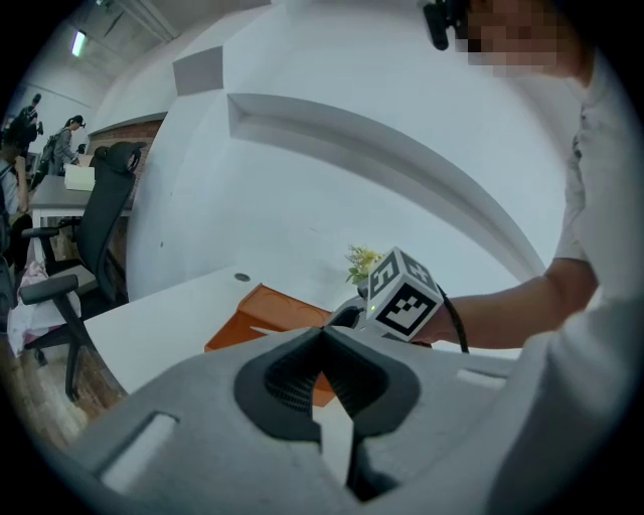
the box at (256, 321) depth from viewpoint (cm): 31.9
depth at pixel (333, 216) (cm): 62.5
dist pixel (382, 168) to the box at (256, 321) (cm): 72.7
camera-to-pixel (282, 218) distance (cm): 63.6
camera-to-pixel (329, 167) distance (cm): 59.6
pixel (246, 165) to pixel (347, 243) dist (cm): 60.0
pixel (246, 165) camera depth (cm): 60.9
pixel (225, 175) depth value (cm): 61.9
